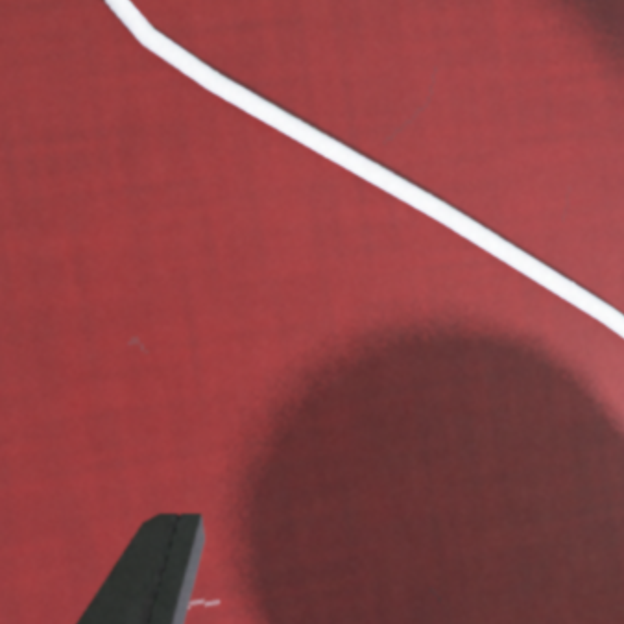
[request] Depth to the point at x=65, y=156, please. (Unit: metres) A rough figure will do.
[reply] Looks like 0.18 metres.
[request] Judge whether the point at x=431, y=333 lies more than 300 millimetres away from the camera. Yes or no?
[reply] no
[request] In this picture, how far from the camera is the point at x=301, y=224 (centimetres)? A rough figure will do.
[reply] About 18 centimetres.
